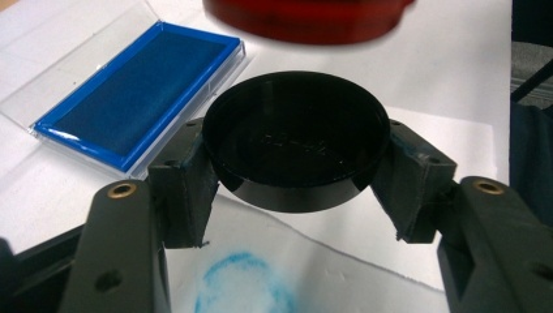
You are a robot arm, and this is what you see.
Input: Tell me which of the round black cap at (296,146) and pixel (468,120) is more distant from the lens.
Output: pixel (468,120)
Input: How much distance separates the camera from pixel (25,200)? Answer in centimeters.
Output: 17.1 centimeters
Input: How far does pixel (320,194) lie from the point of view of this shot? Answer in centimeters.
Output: 7.2 centimeters
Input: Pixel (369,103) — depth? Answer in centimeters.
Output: 9.3 centimeters
